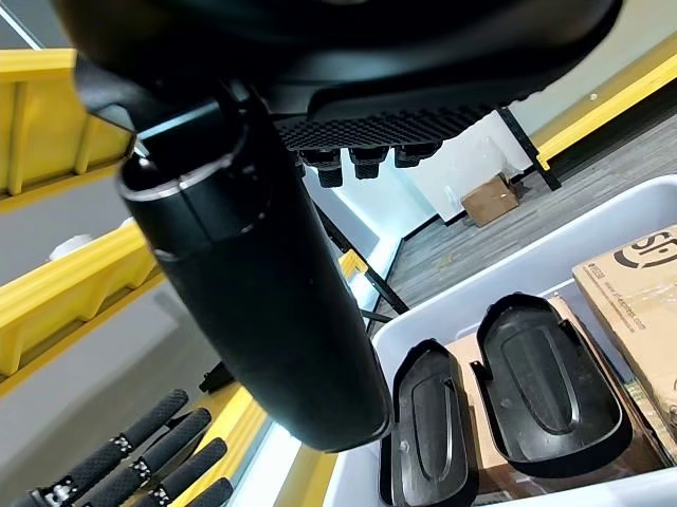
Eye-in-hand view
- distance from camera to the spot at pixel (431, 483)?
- 37.3 centimeters
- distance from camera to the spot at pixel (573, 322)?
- 41.9 centimeters
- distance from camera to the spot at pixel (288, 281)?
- 6.3 centimeters
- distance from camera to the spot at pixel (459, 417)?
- 41.7 centimeters
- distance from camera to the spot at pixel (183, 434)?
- 22.5 centimeters
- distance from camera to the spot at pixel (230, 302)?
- 6.2 centimeters
